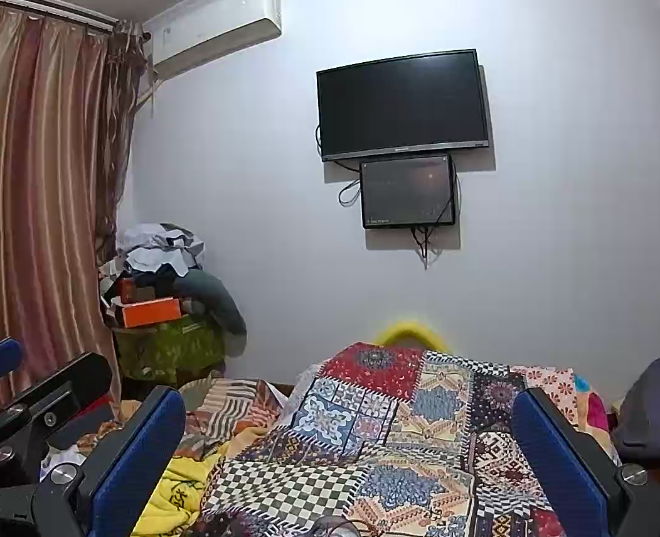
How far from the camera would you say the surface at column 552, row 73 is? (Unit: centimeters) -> approximately 131.3 centimeters
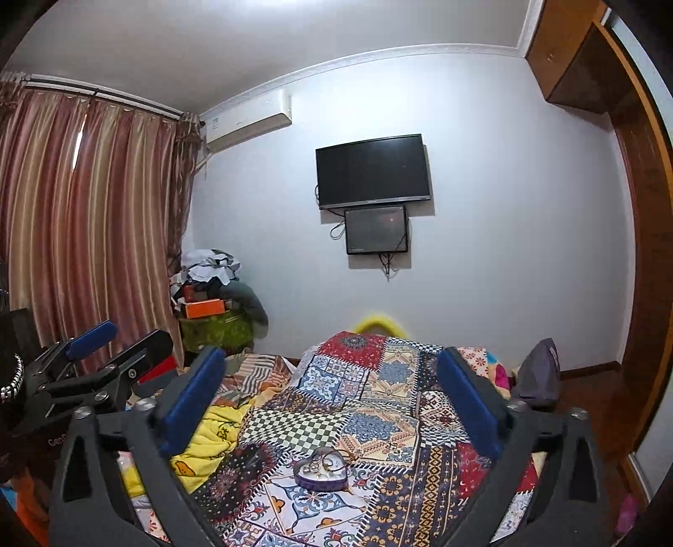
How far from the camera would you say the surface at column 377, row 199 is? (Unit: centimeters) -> approximately 155.3 centimeters
